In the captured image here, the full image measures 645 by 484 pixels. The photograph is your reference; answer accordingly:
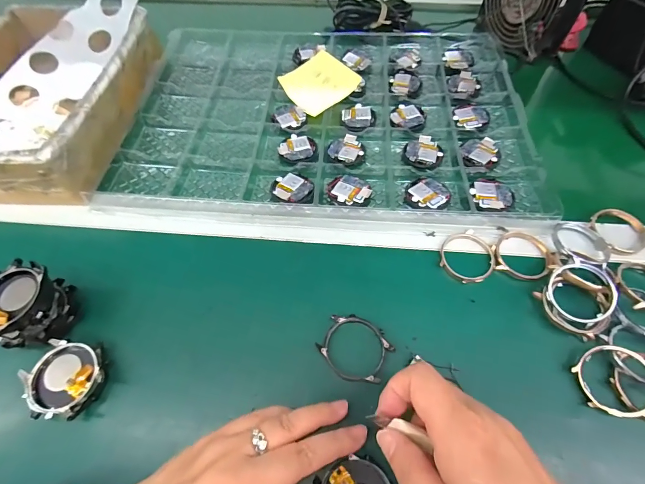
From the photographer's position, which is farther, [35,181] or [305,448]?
[35,181]

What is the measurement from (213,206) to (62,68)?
0.277 metres

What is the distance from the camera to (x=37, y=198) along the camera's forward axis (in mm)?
320

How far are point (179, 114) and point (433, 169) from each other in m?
0.307

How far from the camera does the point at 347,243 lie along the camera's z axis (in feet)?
1.008

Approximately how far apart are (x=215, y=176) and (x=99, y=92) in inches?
5.59

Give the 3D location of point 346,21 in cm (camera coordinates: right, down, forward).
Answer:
(3.5, -32.6, 49.0)

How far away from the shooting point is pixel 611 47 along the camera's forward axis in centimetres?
44.5

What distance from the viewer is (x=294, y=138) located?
0.372 m

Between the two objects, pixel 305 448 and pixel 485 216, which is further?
pixel 485 216

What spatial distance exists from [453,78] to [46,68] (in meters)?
0.494

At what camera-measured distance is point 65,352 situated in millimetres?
247

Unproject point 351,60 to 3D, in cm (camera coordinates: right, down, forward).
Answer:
(3.9, -24.4, 44.7)

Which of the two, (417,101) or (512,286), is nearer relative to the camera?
(512,286)

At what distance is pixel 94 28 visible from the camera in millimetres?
407

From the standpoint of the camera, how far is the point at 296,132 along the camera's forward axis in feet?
1.240

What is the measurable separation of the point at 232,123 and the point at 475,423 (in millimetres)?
378

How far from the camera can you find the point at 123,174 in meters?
0.342

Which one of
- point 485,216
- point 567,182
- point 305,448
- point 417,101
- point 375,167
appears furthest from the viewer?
point 567,182

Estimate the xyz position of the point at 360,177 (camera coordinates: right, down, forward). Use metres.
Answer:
(0.039, -0.066, 0.341)

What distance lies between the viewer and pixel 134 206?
12.72 inches

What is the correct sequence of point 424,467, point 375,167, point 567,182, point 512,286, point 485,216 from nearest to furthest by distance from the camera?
1. point 424,467
2. point 512,286
3. point 485,216
4. point 375,167
5. point 567,182

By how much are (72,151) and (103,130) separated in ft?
0.164
